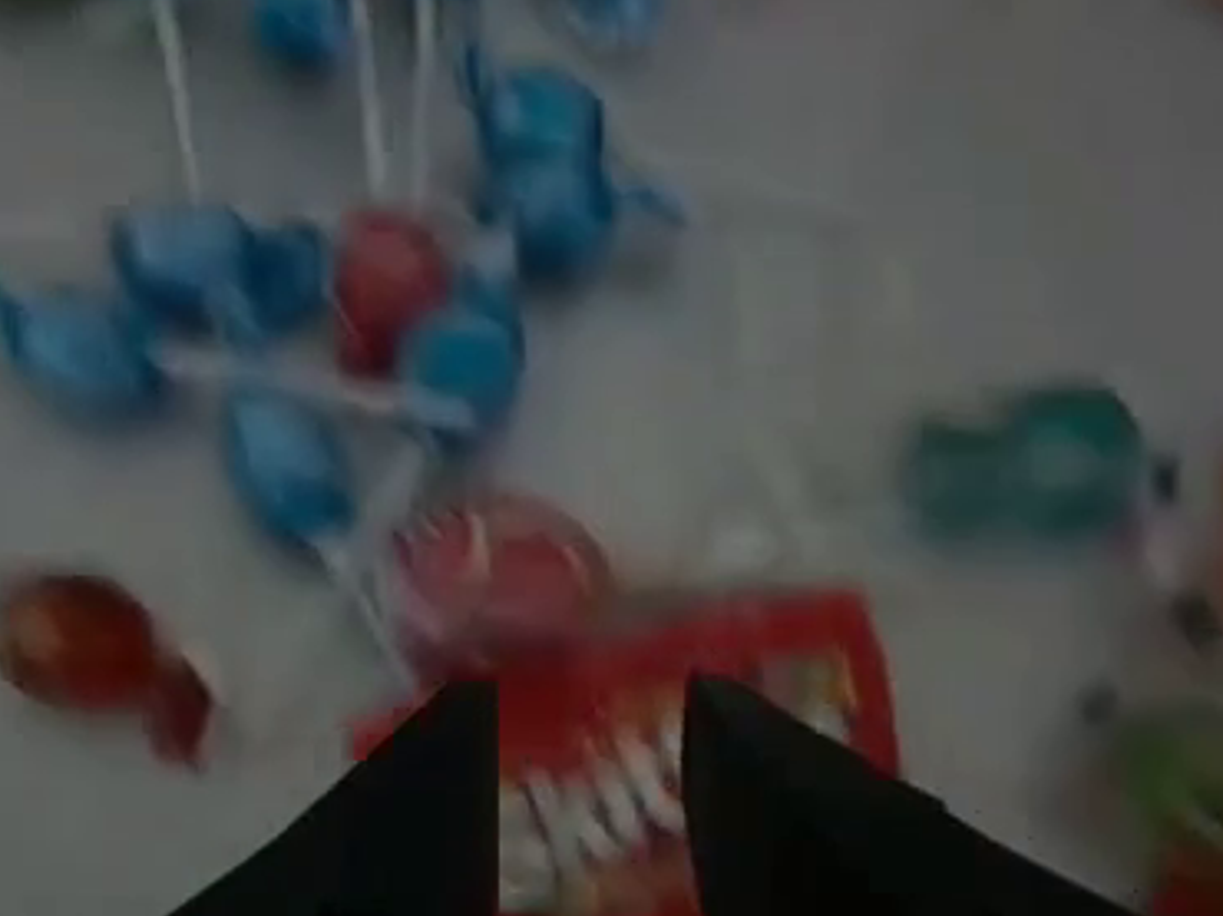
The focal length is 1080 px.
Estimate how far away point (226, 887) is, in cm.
6.4
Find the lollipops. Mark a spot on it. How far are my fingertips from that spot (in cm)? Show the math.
Where the fingertips would meet: pixel (605, 732), depth ≈ 11.0 cm
Lollipops: pixel (388, 266), depth ≈ 18.2 cm
Ahead = object depth - fingertip depth = 18.2 - 11.0 = 7.2 cm
Right of the fingertips ≈ -3.0 cm
Down from the fingertips ≈ -6.6 cm
Distance = sqrt(ahead^2 + right^2 + down^2) = sqrt(7.2^2 + (-3.0)^2 + (-6.6)^2) = 10.2 cm
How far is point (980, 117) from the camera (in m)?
0.222
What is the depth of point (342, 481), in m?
0.173
